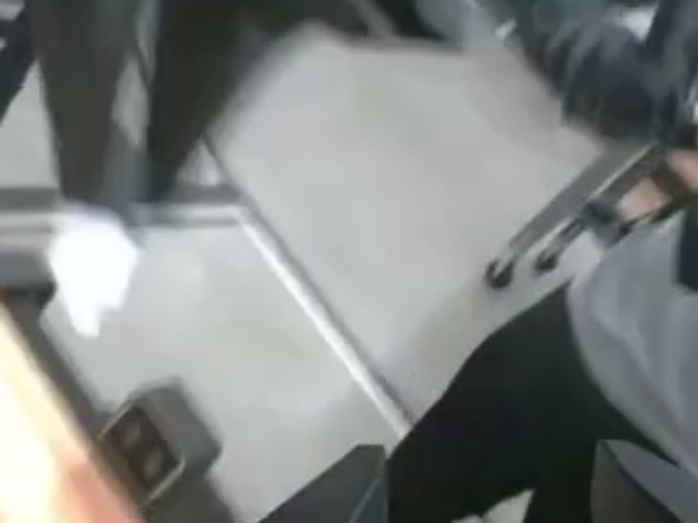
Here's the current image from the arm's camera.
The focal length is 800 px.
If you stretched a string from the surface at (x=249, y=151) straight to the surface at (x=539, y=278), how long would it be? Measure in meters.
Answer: Approximately 1.36 m
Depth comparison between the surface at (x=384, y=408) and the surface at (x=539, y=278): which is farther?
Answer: The surface at (x=539, y=278)
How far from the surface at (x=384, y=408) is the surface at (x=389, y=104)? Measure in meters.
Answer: Approximately 1.93 m
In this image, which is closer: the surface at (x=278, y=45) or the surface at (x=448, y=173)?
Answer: The surface at (x=278, y=45)
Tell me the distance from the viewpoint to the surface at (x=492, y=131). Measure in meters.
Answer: Approximately 4.40 m
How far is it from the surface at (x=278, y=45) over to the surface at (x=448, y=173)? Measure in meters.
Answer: Approximately 3.40 m
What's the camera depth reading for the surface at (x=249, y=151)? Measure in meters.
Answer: Approximately 2.54 m
